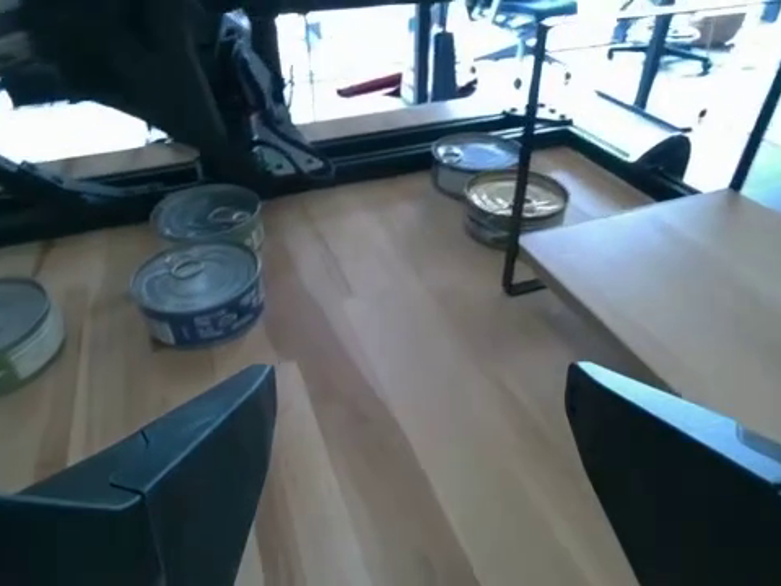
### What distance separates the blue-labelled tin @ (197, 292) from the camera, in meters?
~0.344 meters

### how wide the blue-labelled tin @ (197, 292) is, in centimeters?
~7.8 centimeters

